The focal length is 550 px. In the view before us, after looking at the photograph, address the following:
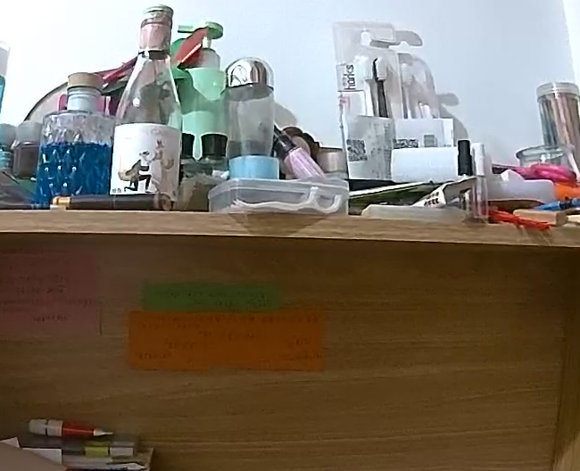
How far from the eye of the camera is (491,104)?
2.143 ft

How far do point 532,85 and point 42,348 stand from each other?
67.9 cm

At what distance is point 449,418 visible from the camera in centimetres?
60.2

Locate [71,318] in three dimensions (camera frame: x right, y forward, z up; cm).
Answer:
(-22.7, 53.7, -8.1)

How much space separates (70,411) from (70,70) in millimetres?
376

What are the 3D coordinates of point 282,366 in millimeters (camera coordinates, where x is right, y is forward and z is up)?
(-8, 572, -138)

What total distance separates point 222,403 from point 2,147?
34.7 cm

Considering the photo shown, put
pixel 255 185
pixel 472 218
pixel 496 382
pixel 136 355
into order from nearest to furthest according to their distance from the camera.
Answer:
pixel 255 185 → pixel 472 218 → pixel 136 355 → pixel 496 382

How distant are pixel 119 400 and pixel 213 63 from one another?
1.168ft

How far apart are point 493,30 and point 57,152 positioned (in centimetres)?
56.2

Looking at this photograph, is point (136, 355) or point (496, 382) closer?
point (136, 355)

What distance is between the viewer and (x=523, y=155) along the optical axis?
1.749 ft

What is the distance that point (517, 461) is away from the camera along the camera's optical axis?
613 millimetres

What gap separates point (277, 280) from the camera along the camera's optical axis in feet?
1.892

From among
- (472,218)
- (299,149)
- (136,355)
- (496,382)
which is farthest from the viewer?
(496,382)

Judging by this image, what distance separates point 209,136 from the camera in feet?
1.502

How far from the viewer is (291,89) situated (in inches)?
23.92

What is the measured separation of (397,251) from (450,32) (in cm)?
29.6

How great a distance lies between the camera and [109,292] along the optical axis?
0.546m

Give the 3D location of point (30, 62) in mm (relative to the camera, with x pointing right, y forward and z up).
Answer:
(-288, 556, 207)

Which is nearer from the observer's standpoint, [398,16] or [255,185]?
[255,185]

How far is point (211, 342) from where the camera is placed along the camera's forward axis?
22.08 inches

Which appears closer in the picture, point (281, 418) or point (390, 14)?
point (281, 418)
